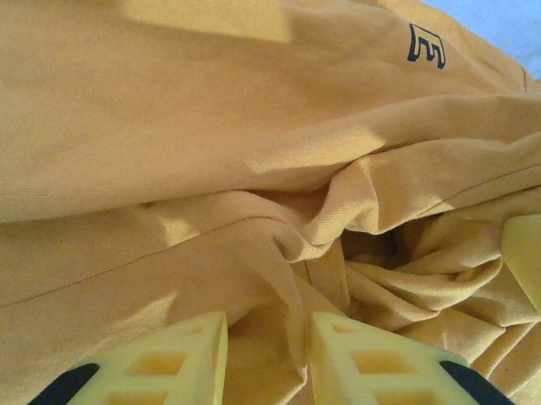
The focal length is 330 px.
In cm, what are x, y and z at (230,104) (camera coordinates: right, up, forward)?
(-1.3, 3.5, 11.8)

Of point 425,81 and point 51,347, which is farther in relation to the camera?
point 425,81

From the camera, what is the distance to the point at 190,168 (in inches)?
3.79

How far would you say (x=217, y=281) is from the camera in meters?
0.097

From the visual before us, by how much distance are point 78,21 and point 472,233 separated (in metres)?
0.153

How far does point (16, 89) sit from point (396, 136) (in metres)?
0.118

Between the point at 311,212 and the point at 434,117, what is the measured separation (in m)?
0.056

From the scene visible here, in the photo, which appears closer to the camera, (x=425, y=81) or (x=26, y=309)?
(x=26, y=309)

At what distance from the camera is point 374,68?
144 millimetres

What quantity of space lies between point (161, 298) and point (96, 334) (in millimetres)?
20

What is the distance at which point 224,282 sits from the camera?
9.7cm

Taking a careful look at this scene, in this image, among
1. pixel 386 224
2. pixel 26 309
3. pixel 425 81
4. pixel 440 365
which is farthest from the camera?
pixel 425 81

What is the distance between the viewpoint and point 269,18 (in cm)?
12.1

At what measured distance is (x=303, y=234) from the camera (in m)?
0.103

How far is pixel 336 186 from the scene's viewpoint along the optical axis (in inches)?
4.32

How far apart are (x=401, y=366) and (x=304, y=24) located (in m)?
0.120

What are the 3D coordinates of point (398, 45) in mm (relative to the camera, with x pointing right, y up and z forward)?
(60, 71, 148)

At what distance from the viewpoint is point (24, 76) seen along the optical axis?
0.094 meters

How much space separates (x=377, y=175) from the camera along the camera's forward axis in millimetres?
115

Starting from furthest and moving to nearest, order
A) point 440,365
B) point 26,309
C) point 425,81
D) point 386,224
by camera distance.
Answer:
1. point 425,81
2. point 386,224
3. point 26,309
4. point 440,365

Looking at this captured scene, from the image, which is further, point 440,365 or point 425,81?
point 425,81

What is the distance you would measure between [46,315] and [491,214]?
149 millimetres

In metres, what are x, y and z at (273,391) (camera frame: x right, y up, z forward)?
(0.002, -0.056, 0.098)
